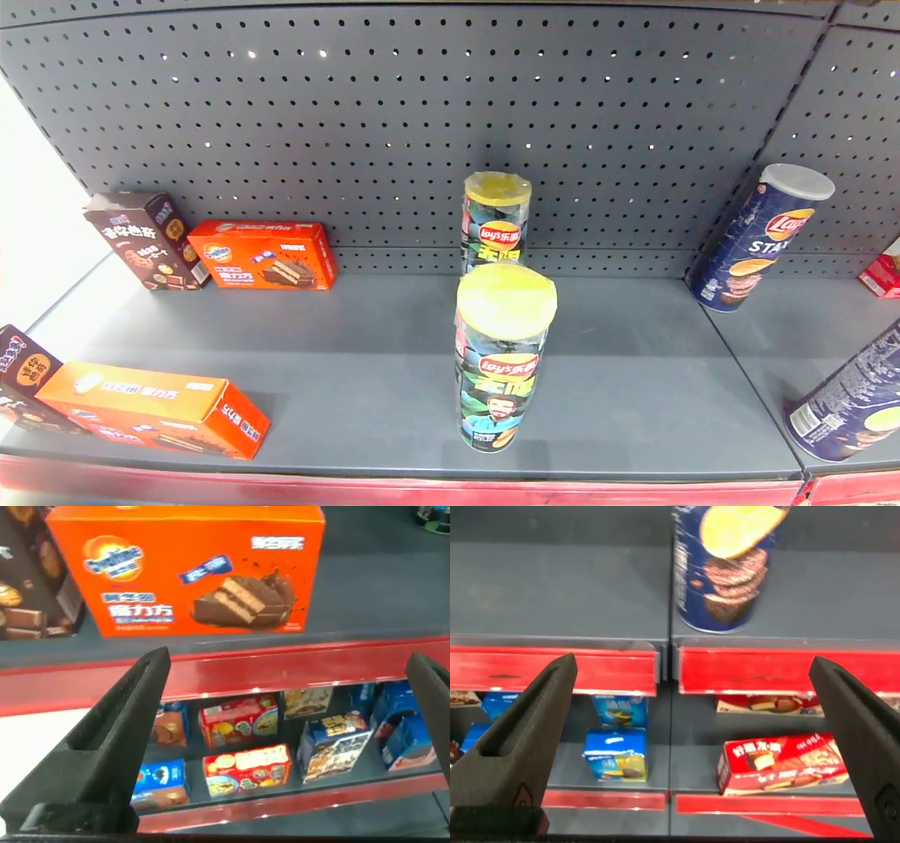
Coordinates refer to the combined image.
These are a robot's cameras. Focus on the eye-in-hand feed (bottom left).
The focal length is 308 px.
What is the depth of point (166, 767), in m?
0.470
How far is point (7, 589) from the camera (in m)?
0.189
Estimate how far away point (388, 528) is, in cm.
38.0
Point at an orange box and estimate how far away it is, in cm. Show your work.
Position in the image: (184, 567)
Opposite edges: (71, 571), (315, 571)
Apparent size = 315 - 71 = 244 px
True size ~ 15.8 cm
Distance = focal length * true size / apparent size = 308 * 15.8 / 244 = 19.9 cm
